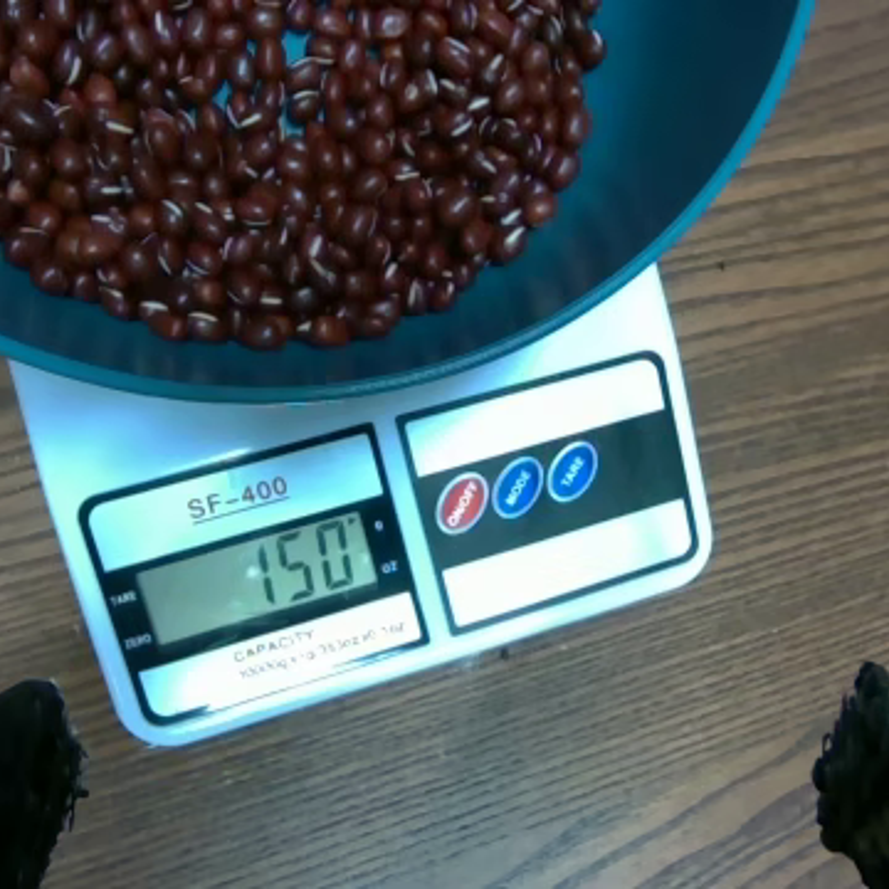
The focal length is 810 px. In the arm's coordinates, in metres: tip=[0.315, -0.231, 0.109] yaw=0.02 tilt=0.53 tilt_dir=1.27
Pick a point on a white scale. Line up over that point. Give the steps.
White scale: at (319, 546)
Going straight down, the gripper lands at: (389, 605)
Error right in the image ≈ -0.017 m
Error up in the image ≈ 0.014 m
Image right, in the arm's axes = (cos(yaw), sin(yaw)) = (cos(0.02), sin(0.02)) = (1.000, 0.020)
Image up, in the arm's axes = (-sin(yaw), cos(yaw)) = (-0.020, 1.000)
Move = error right · image right + error up · image up = -0.017 · (1.000, 0.020) + 0.014 · (-0.020, 1.000) = (-0.017, 0.014) m
Target = tip + move = (0.315, -0.231) + (-0.017, 0.014) = (0.298, -0.217) m
Length of the move = √((-0.017)² + 0.014²) = 0.022 m
Lined up before moving (within 0.02 m)? 0.022 ≥ 0.02, so no
